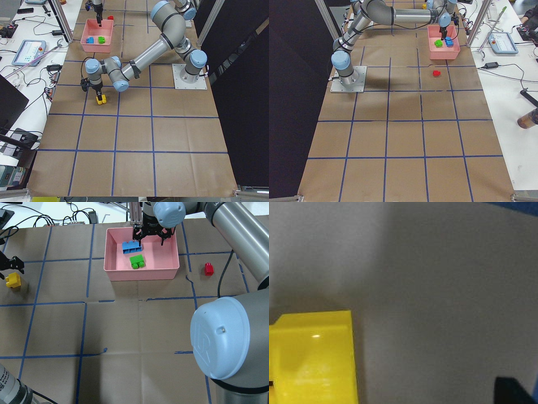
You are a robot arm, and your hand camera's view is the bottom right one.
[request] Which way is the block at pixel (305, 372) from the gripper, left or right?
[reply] left
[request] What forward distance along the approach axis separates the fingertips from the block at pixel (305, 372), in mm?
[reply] 6 millimetres
